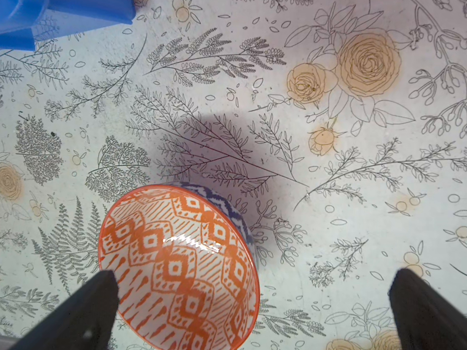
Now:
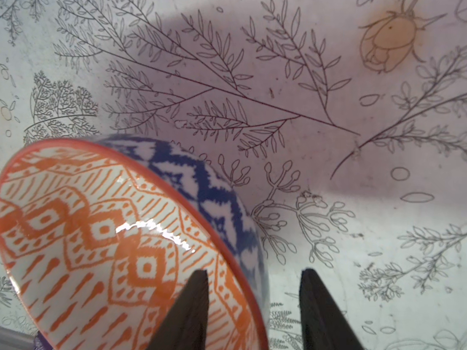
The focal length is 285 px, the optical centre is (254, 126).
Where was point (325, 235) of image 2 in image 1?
[290, 245]
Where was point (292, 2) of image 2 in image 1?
[275, 116]
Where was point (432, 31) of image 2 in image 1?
[341, 138]
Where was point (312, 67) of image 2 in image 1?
[285, 149]
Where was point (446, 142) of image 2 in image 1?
[350, 192]
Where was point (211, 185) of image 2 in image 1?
[232, 210]
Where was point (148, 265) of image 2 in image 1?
[176, 267]
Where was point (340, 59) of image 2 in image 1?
[298, 147]
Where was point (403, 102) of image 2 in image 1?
[329, 171]
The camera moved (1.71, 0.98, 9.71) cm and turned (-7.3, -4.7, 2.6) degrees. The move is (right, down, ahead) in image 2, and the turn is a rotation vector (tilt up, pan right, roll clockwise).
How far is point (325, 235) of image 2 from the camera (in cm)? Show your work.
Match in image 1: (290, 245)
Lens distortion: small, but non-square pixels can throw off triangulation
Depth ≈ 13.1 cm
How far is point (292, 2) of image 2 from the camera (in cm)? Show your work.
Match in image 1: (275, 116)
Lens distortion: small, but non-square pixels can throw off triangulation
Depth ≈ 10.7 cm
